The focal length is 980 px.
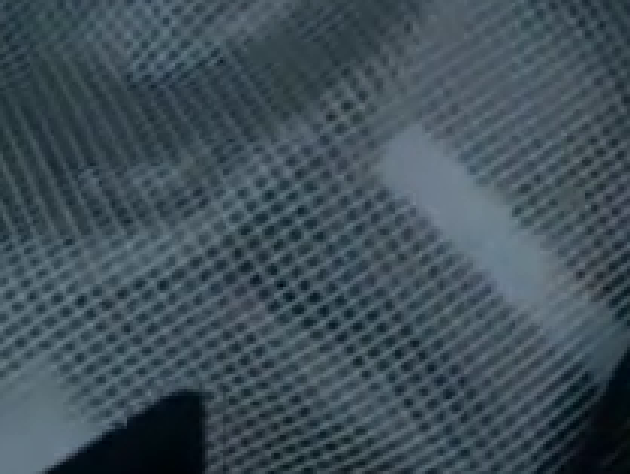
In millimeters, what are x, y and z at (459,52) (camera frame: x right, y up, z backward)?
(33, 42, -221)

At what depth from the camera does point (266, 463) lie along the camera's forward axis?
0.228m

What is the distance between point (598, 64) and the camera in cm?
21.9

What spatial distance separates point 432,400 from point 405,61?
7.7 cm

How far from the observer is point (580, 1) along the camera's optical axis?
0.220m

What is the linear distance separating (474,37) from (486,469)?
0.323ft

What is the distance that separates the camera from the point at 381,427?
22.5 centimetres

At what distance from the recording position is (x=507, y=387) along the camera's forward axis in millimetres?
223

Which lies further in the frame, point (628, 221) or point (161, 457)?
point (628, 221)

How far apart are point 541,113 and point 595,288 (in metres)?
0.042

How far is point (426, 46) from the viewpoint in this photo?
221mm

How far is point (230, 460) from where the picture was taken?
0.230 metres

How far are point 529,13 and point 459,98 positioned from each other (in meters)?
0.025

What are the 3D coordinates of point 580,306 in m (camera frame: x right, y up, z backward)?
(0.061, -0.016, -0.220)

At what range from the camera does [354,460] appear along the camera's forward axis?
0.226 meters

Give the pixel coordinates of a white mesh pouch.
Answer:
[278, 279]
